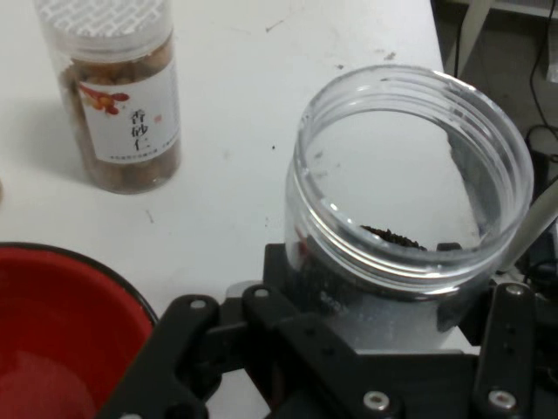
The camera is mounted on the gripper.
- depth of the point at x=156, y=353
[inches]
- Relative to the camera, the point at x=156, y=353 sits at a depth of 5 inches.
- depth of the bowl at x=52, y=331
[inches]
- Relative to the camera, the bowl at x=52, y=331 sits at a depth of 10 inches.
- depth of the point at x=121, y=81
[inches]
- Relative to the camera, the point at x=121, y=81 sits at a depth of 10 inches.
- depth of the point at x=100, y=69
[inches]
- Relative to the camera, the point at x=100, y=69 sits at a depth of 10 inches.
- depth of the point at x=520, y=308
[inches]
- Relative to the camera, the point at x=520, y=308 sits at a depth of 5 inches.
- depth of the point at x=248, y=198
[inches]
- Relative to the camera, the point at x=248, y=198 sits at a depth of 13 inches.
